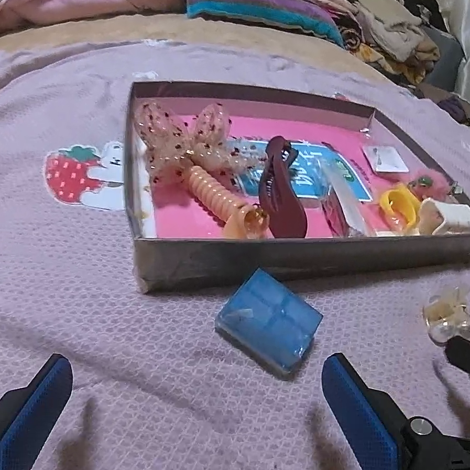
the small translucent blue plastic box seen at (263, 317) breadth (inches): 1.7
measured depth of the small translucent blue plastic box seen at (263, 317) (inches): 5.6
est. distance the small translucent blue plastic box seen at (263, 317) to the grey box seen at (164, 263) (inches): 2.1
